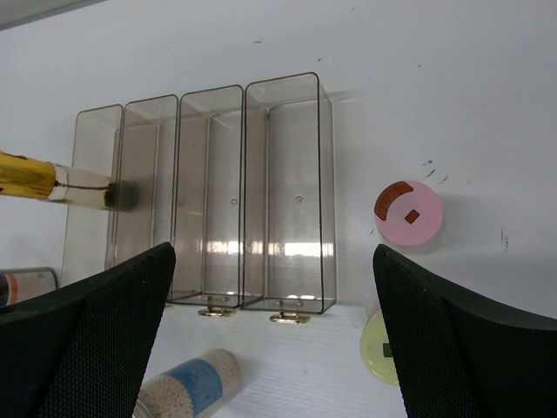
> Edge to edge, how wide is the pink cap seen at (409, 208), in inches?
The physical width of the pink cap seen at (409, 208) comes out to 1.8 inches.
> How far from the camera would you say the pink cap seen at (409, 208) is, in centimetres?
Relative to the camera, the pink cap seen at (409, 208) sits at a depth of 24.0 centimetres.
